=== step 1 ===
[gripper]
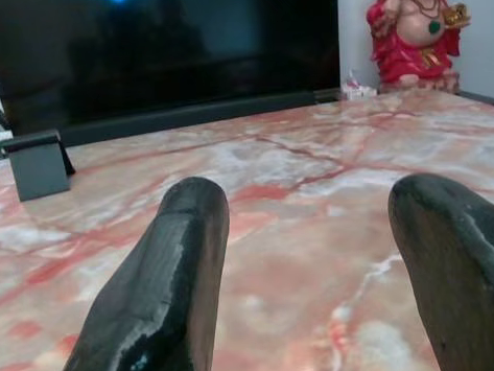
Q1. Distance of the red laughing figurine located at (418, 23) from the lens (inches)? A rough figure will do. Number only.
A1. 52

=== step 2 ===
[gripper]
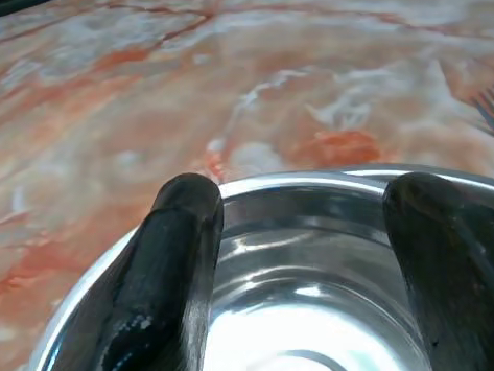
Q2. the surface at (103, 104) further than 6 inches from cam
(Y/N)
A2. Y

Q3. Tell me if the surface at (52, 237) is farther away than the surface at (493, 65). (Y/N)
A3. N

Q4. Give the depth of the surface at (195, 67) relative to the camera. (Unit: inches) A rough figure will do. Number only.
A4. 15

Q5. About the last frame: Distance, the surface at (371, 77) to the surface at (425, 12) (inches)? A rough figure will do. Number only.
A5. 5

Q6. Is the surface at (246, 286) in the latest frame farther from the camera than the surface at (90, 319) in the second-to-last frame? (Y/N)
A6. Y

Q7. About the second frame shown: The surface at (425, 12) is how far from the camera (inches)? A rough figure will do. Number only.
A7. 15

